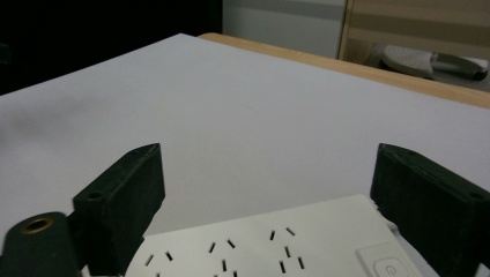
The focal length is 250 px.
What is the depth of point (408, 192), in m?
0.079
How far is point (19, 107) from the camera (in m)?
0.404
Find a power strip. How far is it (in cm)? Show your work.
Pixel: (325, 239)
Endpoints: (149, 236), (393, 236)
Size in pixels = 393 - 149 = 244 px
Actual size ~ 17.5 cm
Depth = focal length * actual size / size in pixels = 250 * 17.5 / 244 = 17.9 cm
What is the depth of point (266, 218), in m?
0.192
